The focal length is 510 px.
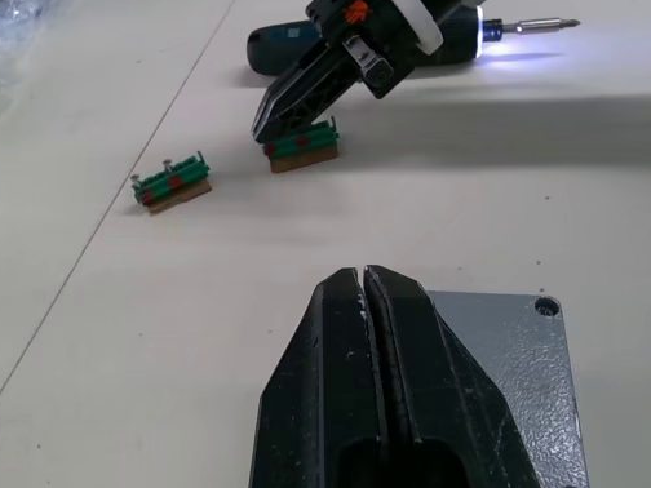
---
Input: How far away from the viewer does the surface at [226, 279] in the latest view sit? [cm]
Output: 28.1 cm
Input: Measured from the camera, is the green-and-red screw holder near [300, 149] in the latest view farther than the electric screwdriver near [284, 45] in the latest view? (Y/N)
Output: N
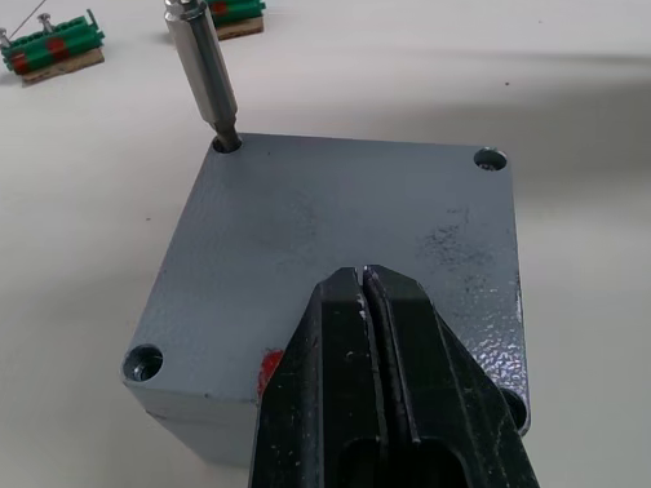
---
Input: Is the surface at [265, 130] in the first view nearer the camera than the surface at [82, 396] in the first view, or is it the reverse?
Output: The surface at [82, 396] in the first view
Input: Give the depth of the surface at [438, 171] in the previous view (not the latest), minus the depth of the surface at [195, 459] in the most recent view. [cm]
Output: 17.0 cm
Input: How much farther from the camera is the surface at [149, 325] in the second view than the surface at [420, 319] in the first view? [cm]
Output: 2.7 cm
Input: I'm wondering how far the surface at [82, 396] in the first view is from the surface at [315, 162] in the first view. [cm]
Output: 19.2 cm
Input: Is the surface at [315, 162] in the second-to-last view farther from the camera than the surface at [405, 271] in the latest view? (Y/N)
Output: Y
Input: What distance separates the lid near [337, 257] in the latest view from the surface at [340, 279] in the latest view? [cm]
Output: 1.1 cm
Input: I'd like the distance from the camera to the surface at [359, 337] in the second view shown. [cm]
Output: 7.6 cm
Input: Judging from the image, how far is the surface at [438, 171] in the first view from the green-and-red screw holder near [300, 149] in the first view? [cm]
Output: 8.8 cm
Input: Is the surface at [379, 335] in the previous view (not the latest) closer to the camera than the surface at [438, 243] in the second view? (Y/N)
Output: Y
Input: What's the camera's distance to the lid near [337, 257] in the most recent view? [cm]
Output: 10.9 cm
